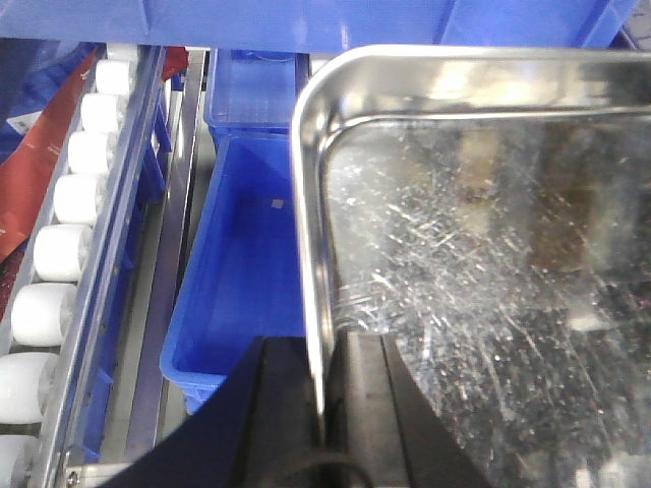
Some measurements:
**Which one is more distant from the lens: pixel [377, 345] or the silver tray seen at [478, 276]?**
silver tray seen at [478, 276]

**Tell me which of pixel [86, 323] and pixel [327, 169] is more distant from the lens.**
pixel [86, 323]

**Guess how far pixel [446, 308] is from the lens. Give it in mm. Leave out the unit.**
166

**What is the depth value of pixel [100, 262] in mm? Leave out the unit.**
255

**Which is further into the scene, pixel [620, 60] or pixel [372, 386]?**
pixel [620, 60]

